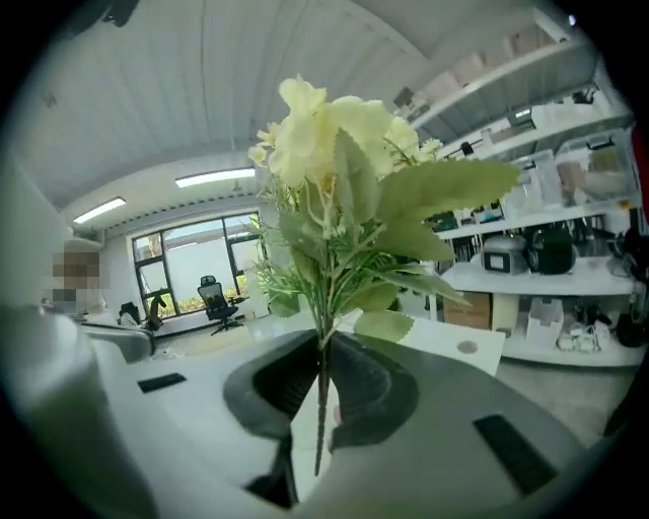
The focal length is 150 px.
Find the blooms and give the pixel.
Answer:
(335,133)

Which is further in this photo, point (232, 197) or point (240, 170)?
point (232, 197)

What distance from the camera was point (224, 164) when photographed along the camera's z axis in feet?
6.626

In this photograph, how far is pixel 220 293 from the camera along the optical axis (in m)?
2.737

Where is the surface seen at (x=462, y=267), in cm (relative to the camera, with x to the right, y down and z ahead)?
(125.0, 8.7, 110.9)

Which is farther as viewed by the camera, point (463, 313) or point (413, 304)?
point (413, 304)

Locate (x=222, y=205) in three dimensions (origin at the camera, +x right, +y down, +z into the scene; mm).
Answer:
(-2329, -1195, 3019)

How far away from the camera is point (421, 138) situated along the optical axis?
3.193ft

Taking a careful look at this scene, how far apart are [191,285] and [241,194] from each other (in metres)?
2.492

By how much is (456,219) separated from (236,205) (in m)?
3.852

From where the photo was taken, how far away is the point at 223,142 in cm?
152.8

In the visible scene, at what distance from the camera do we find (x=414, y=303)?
161.5cm

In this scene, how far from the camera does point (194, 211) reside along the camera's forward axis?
9.008 feet

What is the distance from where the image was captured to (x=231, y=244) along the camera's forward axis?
11.209ft

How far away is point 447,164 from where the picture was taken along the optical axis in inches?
2.39

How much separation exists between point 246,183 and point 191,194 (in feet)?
3.916

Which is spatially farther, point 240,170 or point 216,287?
point 216,287

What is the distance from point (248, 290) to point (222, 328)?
3.162 feet
